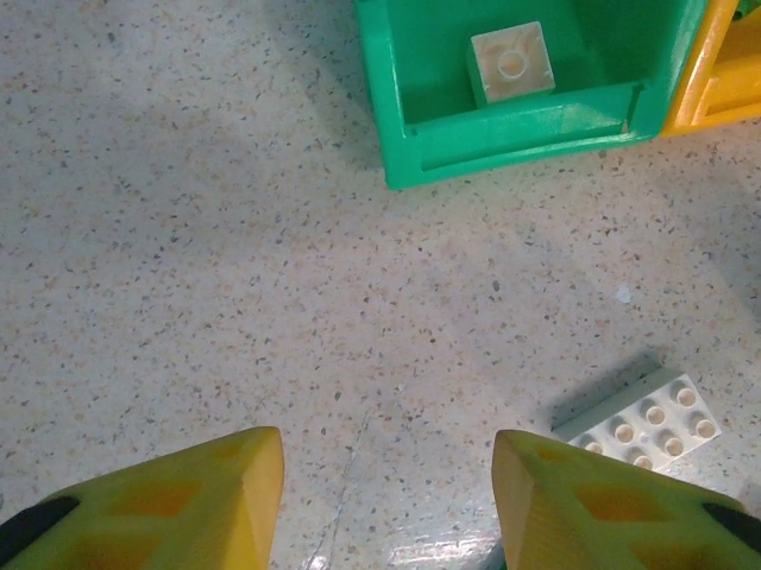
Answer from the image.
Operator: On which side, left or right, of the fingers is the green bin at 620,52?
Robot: Right.
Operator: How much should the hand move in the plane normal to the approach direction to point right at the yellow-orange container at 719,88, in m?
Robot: Right: 0.135 metres; up: 0.059 metres.
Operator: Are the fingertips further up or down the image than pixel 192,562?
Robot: Up.
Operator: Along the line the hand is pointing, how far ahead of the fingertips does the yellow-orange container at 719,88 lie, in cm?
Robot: 13.8 centimetres.
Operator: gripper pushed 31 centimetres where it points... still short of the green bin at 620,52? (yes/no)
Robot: No.
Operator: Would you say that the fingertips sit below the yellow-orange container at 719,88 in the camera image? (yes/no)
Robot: Yes.
